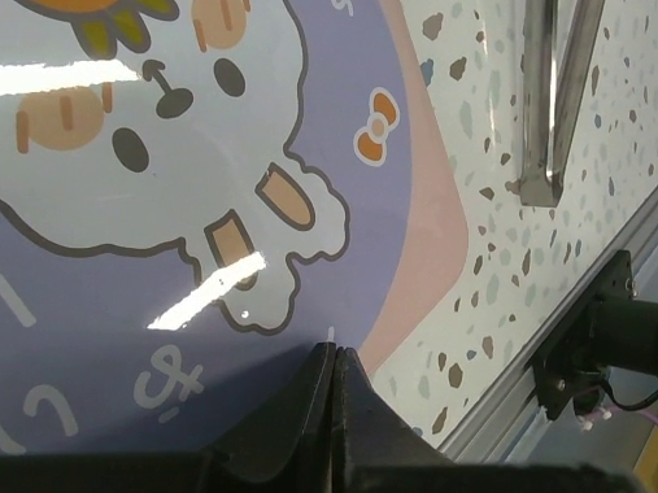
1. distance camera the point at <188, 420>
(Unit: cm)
About 12.4 cm
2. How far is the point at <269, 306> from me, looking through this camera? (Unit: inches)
About 5.5 in
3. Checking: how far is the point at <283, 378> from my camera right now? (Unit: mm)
About 143 mm
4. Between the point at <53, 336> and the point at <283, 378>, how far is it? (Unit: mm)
About 61 mm
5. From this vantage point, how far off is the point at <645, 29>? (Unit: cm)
About 50.0 cm
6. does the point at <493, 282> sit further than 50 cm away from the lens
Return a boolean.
False
